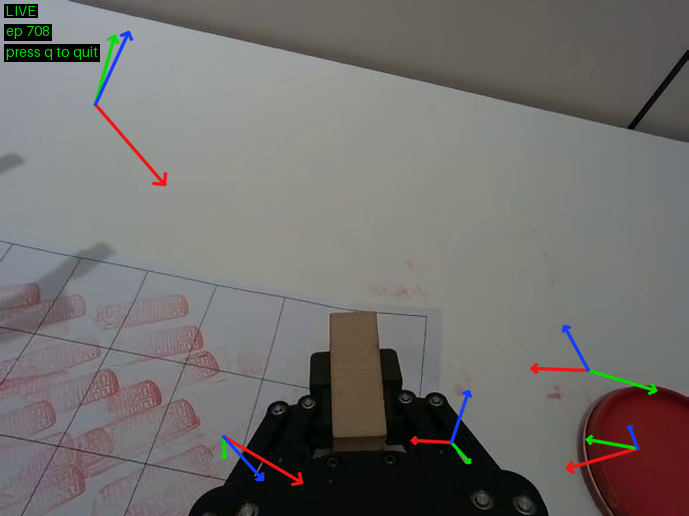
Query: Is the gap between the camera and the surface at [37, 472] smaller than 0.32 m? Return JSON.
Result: {"value": true}
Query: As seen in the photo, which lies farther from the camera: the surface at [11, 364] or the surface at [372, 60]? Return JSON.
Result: {"value": "surface at [372, 60]"}
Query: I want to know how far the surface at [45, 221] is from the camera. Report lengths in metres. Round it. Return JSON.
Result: {"value_m": 0.21}
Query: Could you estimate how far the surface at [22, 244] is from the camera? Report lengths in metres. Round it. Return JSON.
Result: {"value_m": 0.20}
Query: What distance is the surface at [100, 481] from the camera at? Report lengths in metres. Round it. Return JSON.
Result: {"value_m": 0.16}
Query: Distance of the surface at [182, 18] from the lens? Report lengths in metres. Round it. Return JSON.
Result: {"value_m": 0.34}
